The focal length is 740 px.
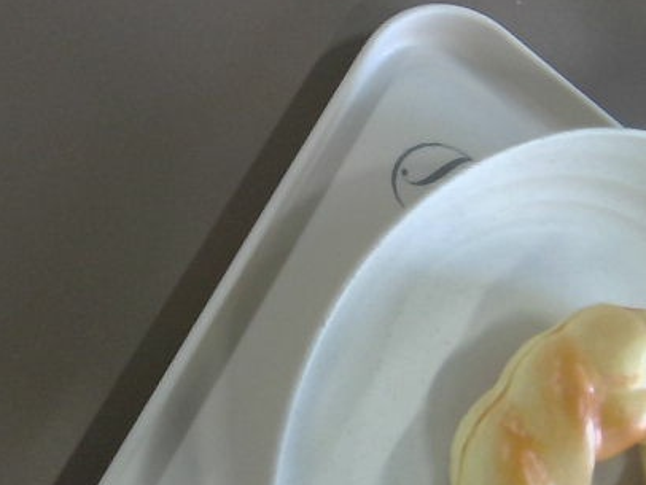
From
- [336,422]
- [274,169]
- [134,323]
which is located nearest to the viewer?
[336,422]

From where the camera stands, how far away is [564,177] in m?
0.19

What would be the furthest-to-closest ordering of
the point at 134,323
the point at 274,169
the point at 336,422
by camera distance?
1. the point at 274,169
2. the point at 134,323
3. the point at 336,422

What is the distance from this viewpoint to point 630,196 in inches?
7.94

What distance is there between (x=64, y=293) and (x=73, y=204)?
0.02 meters

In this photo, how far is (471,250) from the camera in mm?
187

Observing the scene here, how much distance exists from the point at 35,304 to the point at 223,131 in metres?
0.07

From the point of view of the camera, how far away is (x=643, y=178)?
0.20 meters

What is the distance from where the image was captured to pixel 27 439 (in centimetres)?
17.8

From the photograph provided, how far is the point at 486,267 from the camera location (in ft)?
0.62

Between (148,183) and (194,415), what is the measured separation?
0.06m

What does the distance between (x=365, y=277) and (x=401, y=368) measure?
0.076ft

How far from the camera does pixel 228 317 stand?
201mm

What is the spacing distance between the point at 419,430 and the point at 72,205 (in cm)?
10.3

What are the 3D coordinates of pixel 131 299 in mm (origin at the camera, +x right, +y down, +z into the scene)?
(-50, 15, 192)

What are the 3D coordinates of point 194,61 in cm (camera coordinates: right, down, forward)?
(-3.6, -5.1, 20.6)

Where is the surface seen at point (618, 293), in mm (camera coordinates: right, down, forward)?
(79, 14, 209)

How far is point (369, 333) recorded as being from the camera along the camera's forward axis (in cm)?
17.4

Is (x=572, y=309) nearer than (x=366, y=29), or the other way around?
(x=572, y=309)

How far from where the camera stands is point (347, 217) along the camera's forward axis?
0.723 feet

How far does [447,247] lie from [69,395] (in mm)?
101

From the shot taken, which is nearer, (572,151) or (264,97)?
(572,151)

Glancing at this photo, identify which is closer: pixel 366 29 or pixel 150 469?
pixel 150 469
